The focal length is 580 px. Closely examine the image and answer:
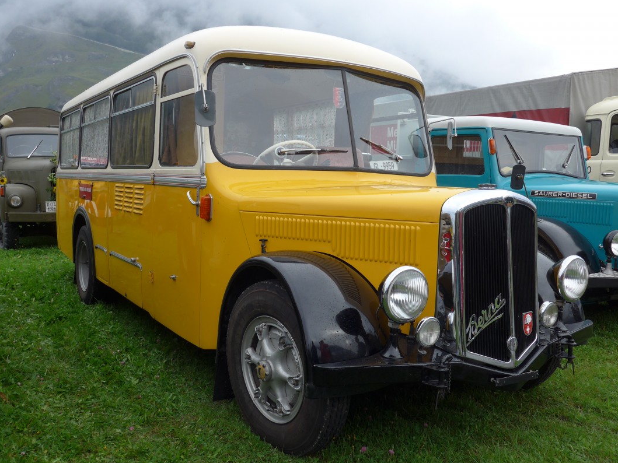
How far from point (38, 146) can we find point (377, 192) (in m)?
9.30

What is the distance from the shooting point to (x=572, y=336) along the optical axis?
320 cm

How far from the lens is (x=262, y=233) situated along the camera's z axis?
3.34 metres

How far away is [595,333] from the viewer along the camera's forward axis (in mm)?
5289

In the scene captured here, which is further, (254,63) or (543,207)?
(543,207)

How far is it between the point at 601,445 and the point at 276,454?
176cm

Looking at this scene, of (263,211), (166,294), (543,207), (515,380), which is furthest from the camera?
(543,207)

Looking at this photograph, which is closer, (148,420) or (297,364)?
(297,364)

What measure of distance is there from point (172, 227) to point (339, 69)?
155 cm

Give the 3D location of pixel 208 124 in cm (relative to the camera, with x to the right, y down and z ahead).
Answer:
(-59, -63, 338)

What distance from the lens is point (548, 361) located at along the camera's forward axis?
3.20 meters

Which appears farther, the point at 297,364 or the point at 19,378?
the point at 19,378

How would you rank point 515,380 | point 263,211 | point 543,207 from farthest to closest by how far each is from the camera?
point 543,207 → point 263,211 → point 515,380

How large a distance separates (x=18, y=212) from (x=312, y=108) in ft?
25.9

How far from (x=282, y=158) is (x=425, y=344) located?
158cm

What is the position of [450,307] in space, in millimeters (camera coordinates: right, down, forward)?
(660, 356, 2706)

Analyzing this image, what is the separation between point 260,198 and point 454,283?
122 centimetres

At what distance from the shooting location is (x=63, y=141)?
23.8 ft

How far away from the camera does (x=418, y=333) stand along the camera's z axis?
2.58 meters

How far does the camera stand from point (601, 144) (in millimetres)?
8956

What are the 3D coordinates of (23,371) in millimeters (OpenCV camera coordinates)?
(-2004, 984, 4013)

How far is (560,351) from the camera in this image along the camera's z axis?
3.14 m

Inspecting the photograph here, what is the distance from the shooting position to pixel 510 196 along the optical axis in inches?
116
